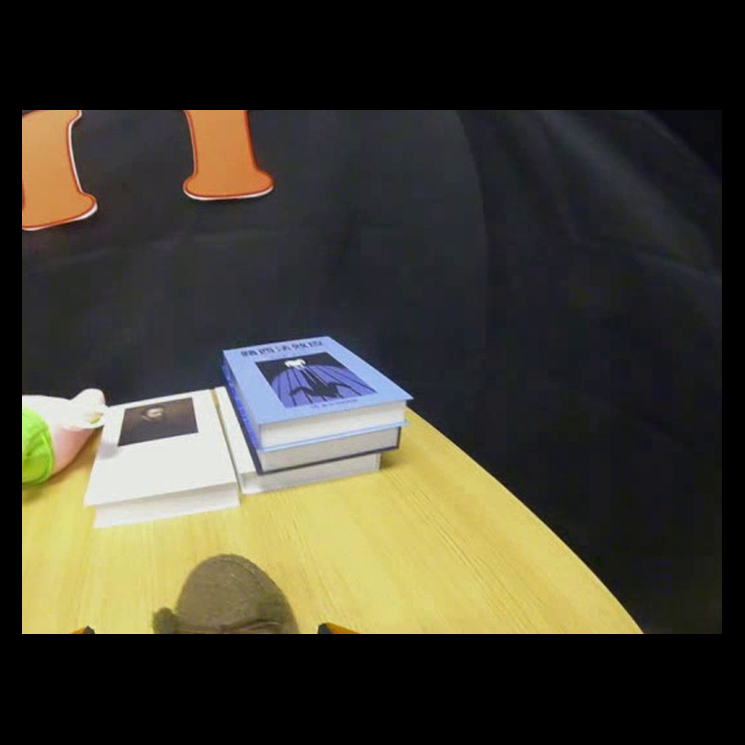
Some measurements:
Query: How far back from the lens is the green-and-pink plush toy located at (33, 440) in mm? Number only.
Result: 361
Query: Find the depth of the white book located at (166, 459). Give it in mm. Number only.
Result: 414
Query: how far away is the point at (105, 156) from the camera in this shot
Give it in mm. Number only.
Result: 553
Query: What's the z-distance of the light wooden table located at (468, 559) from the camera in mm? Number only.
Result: 344
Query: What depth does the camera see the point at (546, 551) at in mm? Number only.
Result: 358
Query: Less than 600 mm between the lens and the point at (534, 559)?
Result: Yes
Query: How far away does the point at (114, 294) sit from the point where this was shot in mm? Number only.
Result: 637
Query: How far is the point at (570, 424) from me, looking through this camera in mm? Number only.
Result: 860
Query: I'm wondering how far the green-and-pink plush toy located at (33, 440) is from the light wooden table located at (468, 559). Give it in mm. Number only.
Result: 485
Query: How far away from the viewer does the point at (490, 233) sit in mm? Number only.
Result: 886
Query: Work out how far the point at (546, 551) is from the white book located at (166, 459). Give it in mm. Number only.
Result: 416
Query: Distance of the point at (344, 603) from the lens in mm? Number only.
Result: 283
